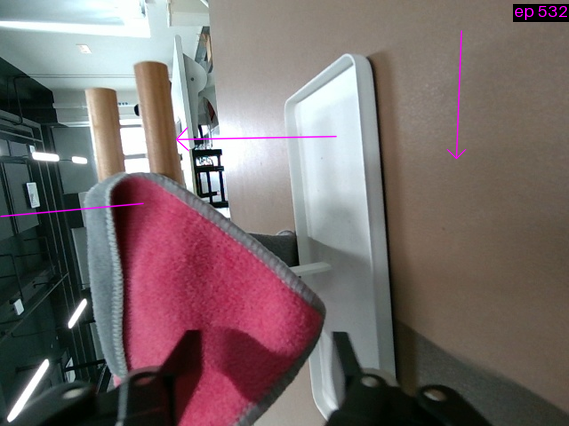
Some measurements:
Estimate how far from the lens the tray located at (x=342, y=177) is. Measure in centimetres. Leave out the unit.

19.5

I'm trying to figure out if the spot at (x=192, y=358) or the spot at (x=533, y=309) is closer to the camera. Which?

spot at (x=533, y=309)

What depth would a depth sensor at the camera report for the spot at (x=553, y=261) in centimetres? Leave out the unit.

9.3

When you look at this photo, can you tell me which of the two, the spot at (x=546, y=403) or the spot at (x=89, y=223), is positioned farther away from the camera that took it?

spot at (x=89, y=223)

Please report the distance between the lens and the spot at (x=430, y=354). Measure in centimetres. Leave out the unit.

14.6

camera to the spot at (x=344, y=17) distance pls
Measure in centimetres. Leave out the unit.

17.6

